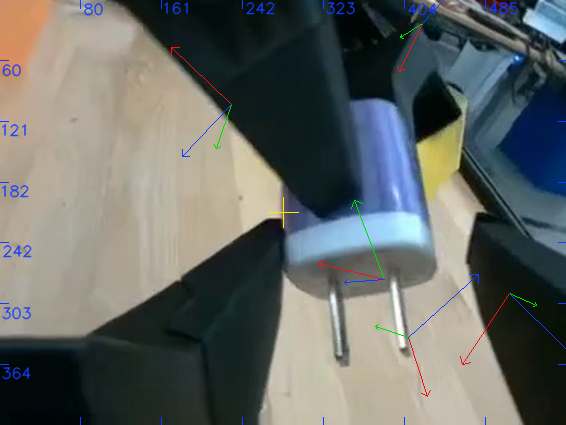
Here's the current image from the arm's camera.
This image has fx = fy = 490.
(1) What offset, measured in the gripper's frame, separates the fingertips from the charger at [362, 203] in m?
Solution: Left by 0.004 m, up by 0.013 m and back by 0.010 m
